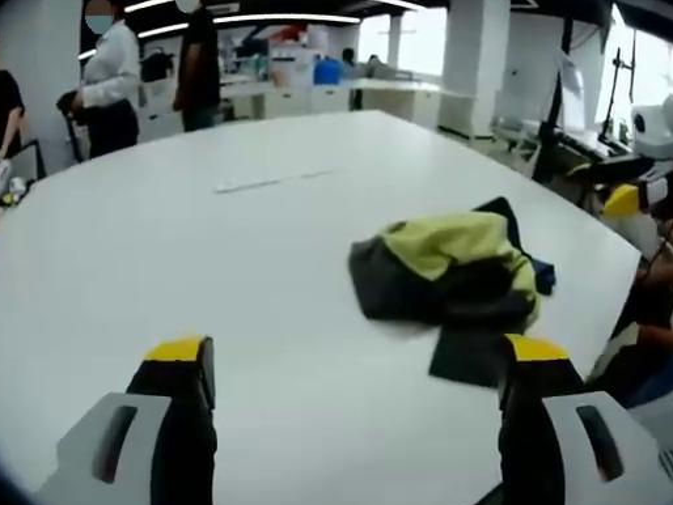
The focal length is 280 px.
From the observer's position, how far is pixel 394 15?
4.155 m

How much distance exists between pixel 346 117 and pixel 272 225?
815mm

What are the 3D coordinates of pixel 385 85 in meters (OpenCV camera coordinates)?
(0.509, -1.772, 2.552)

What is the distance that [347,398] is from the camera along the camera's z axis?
0.689ft

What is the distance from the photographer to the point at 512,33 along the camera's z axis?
282.8 cm

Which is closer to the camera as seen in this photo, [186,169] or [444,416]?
[444,416]

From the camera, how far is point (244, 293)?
302mm

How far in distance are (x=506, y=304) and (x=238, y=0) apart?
20.621 ft

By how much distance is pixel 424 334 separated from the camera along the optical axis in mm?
259

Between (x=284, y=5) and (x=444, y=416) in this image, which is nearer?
(x=444, y=416)

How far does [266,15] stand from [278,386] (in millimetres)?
6550

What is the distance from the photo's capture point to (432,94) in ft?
8.943

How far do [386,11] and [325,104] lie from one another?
4.311 meters

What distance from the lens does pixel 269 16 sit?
4177 millimetres

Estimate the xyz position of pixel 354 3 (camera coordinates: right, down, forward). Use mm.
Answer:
(279, -5294, 4162)

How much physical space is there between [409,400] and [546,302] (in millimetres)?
224

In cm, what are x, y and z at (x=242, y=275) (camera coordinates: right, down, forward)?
(-11.4, 2.9, 32.5)

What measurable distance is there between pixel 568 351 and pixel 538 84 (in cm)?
473.0

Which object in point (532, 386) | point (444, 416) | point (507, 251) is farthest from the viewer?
point (507, 251)

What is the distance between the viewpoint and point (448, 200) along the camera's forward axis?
482 millimetres

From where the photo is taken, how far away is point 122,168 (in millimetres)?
646

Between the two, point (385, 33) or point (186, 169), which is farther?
point (385, 33)

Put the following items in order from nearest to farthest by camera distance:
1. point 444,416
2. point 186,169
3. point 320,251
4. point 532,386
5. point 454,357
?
point 532,386 → point 444,416 → point 454,357 → point 320,251 → point 186,169
